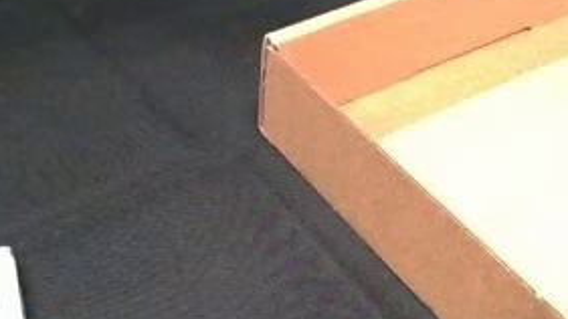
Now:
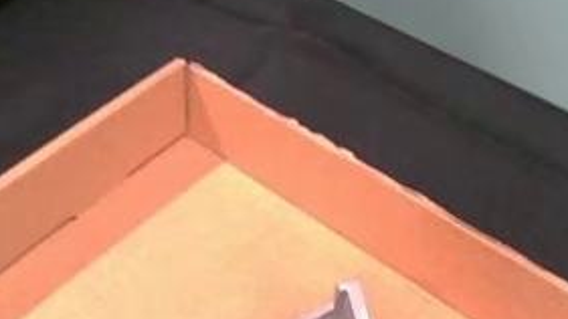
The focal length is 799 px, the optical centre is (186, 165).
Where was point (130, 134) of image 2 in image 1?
out of view
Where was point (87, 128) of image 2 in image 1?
out of view
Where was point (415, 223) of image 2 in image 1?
out of view
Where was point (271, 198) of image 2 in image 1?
out of view
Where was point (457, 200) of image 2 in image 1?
out of view
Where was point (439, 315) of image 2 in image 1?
out of view
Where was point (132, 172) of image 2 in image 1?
out of view
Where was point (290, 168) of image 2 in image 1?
out of view
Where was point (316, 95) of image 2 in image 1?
out of view
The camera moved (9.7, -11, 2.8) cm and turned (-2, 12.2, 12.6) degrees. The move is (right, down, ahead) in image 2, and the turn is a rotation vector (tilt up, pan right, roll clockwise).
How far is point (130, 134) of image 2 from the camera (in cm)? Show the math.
In image 1: out of view, so can't triangulate
Depth by eye: about 32.0 cm
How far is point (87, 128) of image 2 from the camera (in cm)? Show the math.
In image 1: out of view, so can't triangulate
Depth by eye: about 29.9 cm
